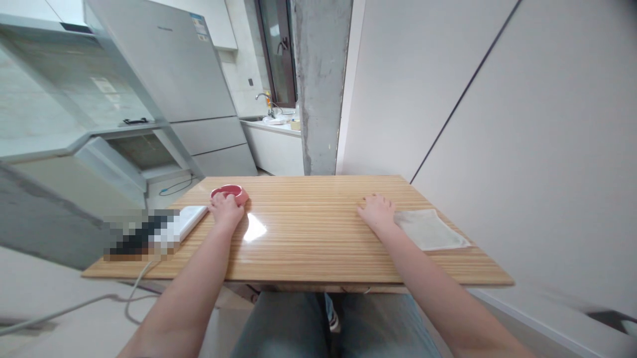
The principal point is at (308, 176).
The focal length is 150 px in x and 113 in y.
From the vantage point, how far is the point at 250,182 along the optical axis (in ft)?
2.098

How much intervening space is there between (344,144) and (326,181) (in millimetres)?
321

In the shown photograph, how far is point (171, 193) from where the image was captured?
187.9 cm

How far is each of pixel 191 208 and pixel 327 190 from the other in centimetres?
44.9

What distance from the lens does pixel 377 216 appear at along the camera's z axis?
0.366 m

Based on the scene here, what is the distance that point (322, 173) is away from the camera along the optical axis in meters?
0.964

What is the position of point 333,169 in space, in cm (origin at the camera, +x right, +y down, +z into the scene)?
(14.2, -5.3, 88.2)

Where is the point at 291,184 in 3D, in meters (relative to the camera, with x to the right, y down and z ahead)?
(-0.067, 0.041, 0.604)

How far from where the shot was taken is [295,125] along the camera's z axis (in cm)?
107.5

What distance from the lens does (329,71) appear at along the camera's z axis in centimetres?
58.6

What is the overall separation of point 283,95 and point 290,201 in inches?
78.01

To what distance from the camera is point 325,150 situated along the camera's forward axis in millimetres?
832

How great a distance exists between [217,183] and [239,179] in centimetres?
8.8

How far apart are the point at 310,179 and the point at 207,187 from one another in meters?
0.420

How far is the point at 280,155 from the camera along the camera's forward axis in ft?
5.655

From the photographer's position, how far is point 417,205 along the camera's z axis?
19.26 inches

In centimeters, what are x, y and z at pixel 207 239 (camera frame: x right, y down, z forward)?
(-22.8, 18.6, 34.6)

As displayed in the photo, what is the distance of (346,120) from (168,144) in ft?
6.409
